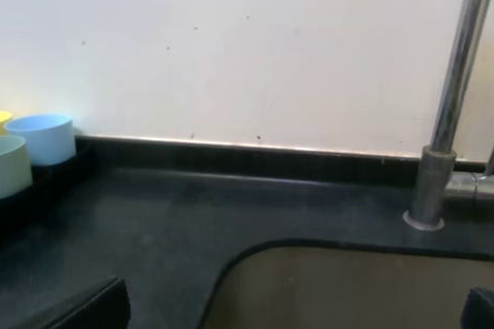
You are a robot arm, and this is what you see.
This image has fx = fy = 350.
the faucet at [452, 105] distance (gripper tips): 32.0 cm
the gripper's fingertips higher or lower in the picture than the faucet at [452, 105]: lower
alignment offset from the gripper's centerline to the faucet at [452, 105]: 15.2 cm right, 2.5 cm down
